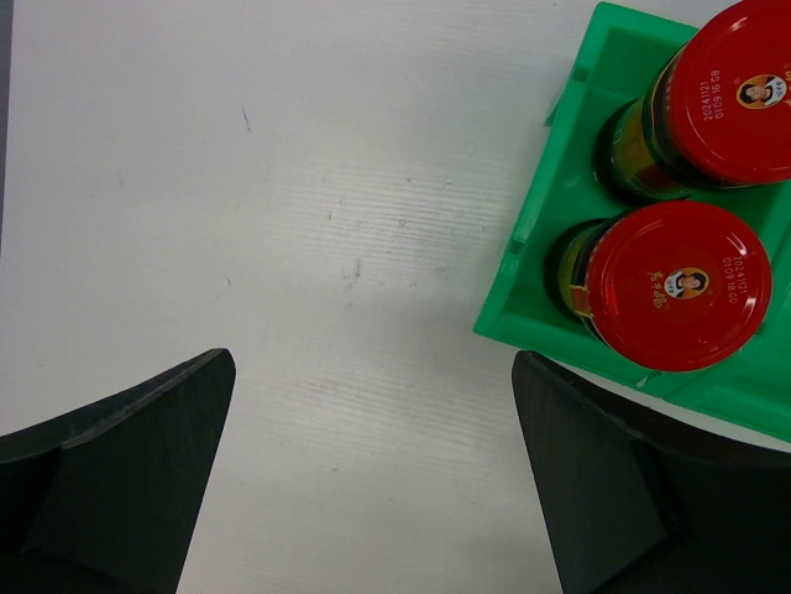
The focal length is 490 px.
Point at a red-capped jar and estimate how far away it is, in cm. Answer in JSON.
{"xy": [669, 281], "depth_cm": 18.2}
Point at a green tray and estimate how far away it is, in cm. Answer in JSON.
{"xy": [627, 43], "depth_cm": 24.1}
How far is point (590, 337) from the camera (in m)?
0.28
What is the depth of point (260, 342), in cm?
35.4
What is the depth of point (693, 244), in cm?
17.9
